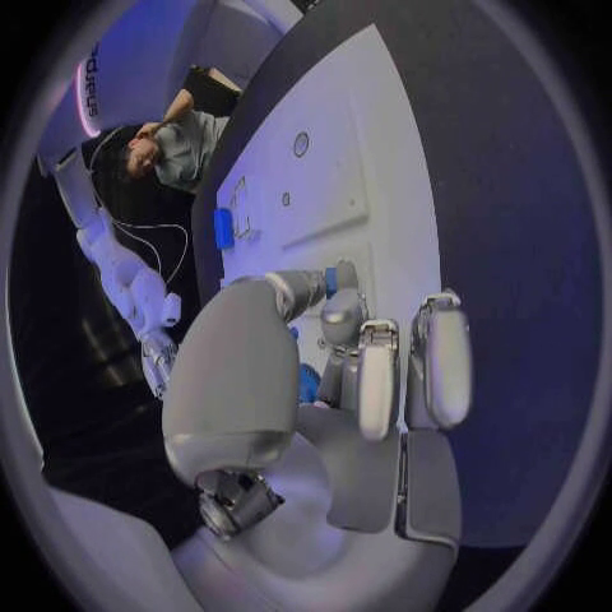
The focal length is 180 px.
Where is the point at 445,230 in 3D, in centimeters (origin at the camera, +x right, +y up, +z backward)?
(9.5, 4.2, -9.2)

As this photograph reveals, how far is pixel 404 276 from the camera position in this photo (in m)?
0.118

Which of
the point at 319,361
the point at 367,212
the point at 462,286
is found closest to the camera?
the point at 462,286

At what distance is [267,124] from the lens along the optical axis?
0.619 ft

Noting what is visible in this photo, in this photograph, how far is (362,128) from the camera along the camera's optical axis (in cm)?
11.2

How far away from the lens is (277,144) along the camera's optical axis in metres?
0.178

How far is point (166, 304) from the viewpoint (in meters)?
0.345

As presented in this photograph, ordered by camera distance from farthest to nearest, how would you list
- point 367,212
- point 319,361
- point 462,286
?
point 319,361 > point 367,212 > point 462,286

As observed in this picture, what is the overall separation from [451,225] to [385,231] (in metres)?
0.051

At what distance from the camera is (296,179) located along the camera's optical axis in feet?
0.543

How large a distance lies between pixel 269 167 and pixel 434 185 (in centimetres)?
18.8

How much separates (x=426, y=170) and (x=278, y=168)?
16.0cm

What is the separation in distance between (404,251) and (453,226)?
0.040 m

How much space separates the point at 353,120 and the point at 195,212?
0.576 m

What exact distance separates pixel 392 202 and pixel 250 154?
0.228 meters

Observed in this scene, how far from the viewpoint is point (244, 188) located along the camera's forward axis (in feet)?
0.692

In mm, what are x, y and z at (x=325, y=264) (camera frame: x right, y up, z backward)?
(17, 31, -160)

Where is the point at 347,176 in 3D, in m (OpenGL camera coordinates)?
(0.034, 0.088, -0.129)

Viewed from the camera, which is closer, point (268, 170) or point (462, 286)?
point (462, 286)

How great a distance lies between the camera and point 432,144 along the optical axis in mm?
83

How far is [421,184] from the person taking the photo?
96 mm

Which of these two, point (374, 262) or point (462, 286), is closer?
point (462, 286)

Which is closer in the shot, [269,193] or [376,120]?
[376,120]
